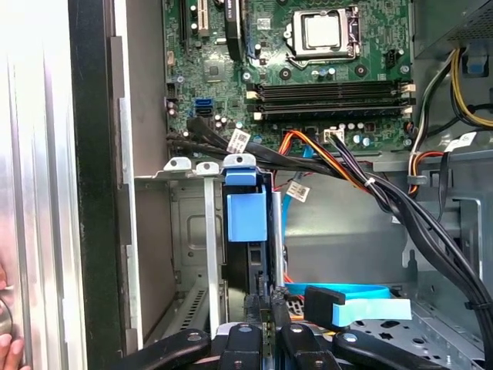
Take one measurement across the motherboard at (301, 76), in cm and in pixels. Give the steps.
Actual size ≈ 24.5 cm
Edges: (166, 76), (410, 76)
Size in pixels = 410 - 166 = 244 px
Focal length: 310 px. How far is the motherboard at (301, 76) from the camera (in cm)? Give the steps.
Depth = focal length * actual size / size in pixels = 310 * 24.5 / 244 = 31.1 cm
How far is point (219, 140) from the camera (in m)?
0.245
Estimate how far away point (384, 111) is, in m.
0.288
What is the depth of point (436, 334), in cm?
22.4
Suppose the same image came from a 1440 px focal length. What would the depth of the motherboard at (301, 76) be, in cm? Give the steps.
Depth = focal length * actual size / size in pixels = 1440 * 24.5 / 244 = 144.6 cm
